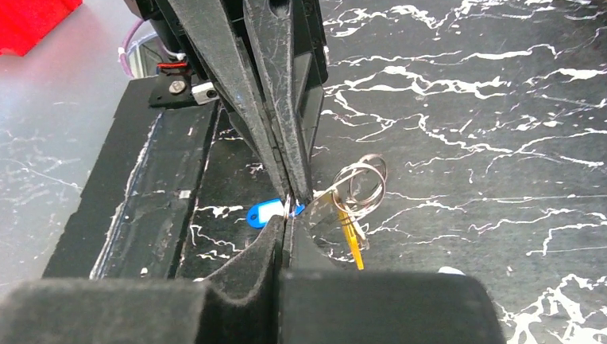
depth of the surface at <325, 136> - 32.3 centimeters
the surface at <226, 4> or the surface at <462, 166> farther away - the surface at <462, 166>
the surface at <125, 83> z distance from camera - 43.4 centimeters
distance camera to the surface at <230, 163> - 32.6 centimeters
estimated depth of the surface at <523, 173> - 26.5 centimeters
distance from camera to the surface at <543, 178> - 25.9 centimeters
